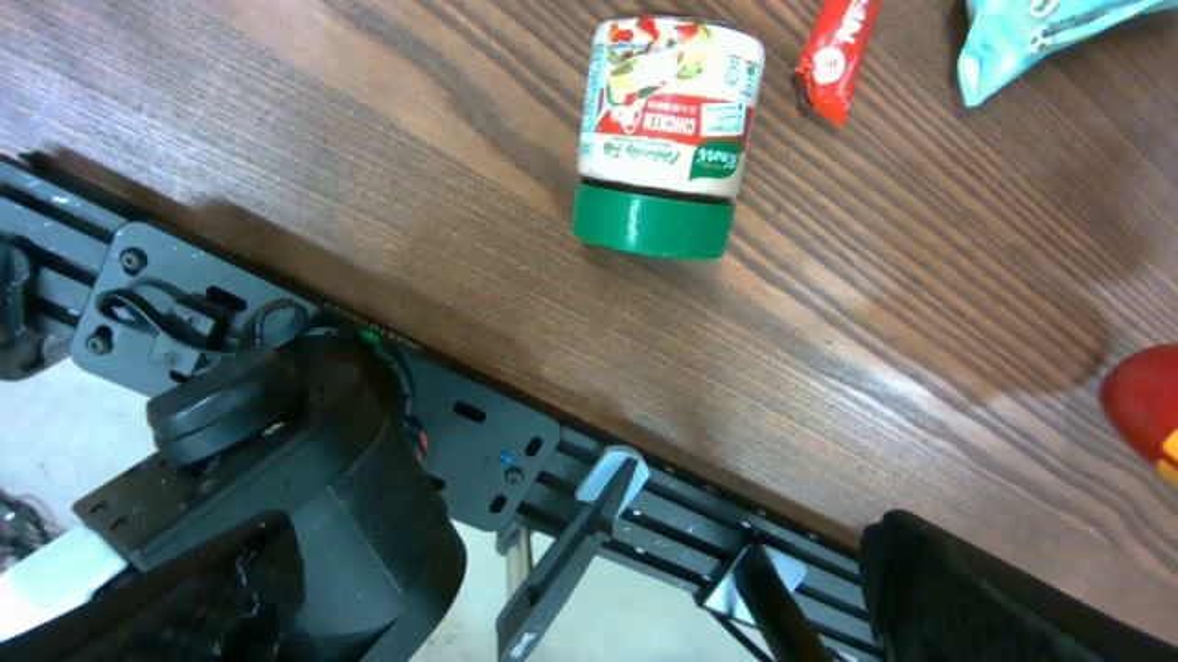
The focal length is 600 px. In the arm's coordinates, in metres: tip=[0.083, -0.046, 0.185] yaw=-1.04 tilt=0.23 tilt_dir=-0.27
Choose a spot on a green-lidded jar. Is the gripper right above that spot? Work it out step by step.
Green-lidded jar: at (676, 65)
Going straight down, the gripper lands at: (519, 278)
Offset right in the image ≈ 0.053 m
Offset up in the image ≈ 0.088 m
Image right, in the arm's axes = (cos(yaw), sin(yaw)) = (cos(-1.04), sin(-1.04)) = (0.506, -0.862)
Image up, in the arm's axes = (-sin(yaw), cos(yaw)) = (0.862, 0.506)
Move = offset right × image right + offset up × image up = 0.053 × (0.506, -0.862) + 0.088 × (0.862, 0.506) = (0.103, -0.001) m
Goal = tip + move = (0.083, -0.046) + (0.103, -0.001) = (0.186, -0.047) m
Length of the move = √(0.103² + (-0.001)²) = 0.103 m
Lined up (within 0.02 m)? 0.103 ≥ 0.02, so no
